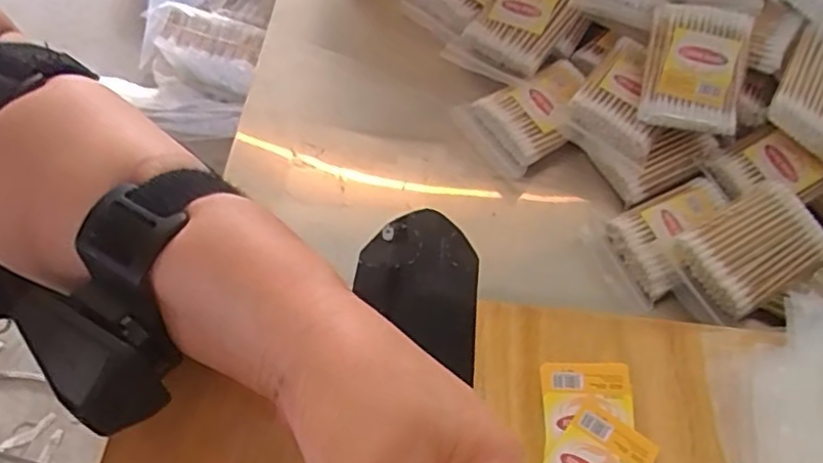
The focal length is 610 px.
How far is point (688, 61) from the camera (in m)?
0.37
